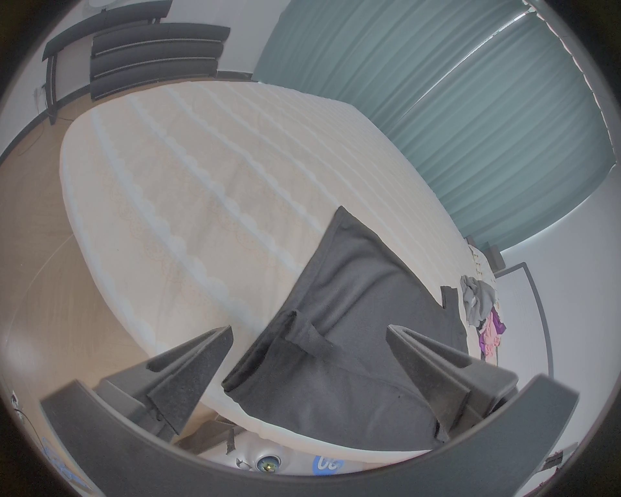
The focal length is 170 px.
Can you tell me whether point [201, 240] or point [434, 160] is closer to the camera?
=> Point [201, 240].
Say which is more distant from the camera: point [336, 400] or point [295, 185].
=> Point [295, 185].
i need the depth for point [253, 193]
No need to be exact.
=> 209 millimeters.
